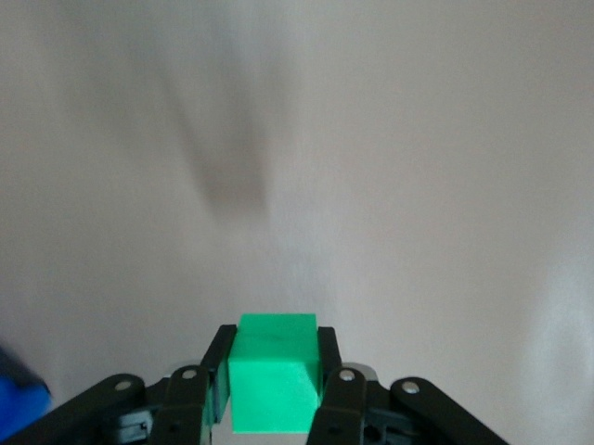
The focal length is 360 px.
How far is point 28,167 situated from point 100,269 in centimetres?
8.2

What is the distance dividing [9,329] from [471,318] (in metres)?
0.37

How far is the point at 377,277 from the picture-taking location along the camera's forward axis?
28.8 cm

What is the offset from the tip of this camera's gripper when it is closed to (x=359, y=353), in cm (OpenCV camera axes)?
(6.2, 4.8, 14.7)

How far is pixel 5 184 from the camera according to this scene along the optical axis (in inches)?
9.19

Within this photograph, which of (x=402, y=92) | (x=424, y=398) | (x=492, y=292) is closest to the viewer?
(x=424, y=398)

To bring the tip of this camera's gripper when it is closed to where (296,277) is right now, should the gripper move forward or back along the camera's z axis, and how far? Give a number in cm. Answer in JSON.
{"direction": "forward", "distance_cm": 11.6}

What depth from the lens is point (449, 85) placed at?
0.800 ft

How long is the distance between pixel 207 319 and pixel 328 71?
0.20m

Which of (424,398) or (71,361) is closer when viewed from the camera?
(424,398)

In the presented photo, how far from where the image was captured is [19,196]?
237 mm

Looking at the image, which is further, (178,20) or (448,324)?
(448,324)

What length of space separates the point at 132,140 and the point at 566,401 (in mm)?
456

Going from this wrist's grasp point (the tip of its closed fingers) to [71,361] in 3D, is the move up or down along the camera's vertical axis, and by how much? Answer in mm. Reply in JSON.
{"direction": "down", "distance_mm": 45}

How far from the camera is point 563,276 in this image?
12.10 inches

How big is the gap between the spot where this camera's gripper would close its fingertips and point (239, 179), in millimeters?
131

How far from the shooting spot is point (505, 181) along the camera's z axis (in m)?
0.27

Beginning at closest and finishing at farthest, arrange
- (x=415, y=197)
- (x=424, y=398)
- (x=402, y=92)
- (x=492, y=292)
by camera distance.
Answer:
(x=424, y=398)
(x=402, y=92)
(x=415, y=197)
(x=492, y=292)

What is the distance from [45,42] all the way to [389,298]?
11.49 inches

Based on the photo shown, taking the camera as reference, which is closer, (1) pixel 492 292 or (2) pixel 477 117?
(2) pixel 477 117

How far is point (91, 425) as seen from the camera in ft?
0.31

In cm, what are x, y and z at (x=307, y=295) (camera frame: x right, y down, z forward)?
(0.6, 5.5, 28.6)

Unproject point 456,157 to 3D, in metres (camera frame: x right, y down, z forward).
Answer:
(0.114, -0.051, 0.261)

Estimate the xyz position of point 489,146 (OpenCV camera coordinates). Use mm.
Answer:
(139, -59, 262)

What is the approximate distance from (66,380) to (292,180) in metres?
0.24

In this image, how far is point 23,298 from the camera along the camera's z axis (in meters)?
0.26

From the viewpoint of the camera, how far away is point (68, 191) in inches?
9.43
